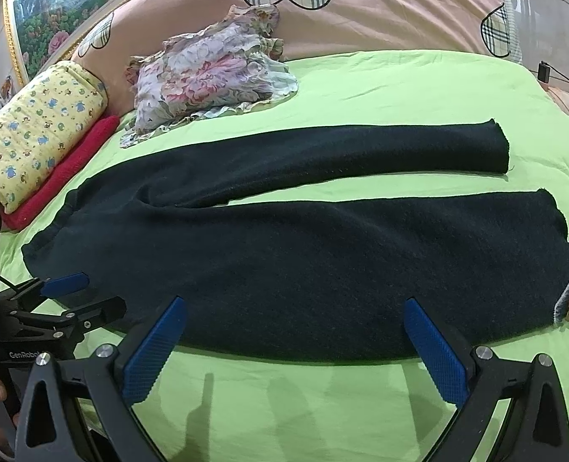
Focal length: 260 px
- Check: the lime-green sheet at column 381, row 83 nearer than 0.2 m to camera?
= no
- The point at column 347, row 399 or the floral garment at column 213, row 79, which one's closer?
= point at column 347, row 399
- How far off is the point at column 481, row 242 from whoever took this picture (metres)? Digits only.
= 0.129
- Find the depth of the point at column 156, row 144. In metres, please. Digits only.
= 0.469
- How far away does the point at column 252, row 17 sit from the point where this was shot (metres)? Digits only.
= 0.427
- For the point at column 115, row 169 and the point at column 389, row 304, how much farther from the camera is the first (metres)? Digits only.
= 0.233
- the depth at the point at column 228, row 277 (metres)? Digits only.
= 0.184
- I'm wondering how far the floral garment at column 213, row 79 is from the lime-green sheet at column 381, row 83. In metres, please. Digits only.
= 0.337
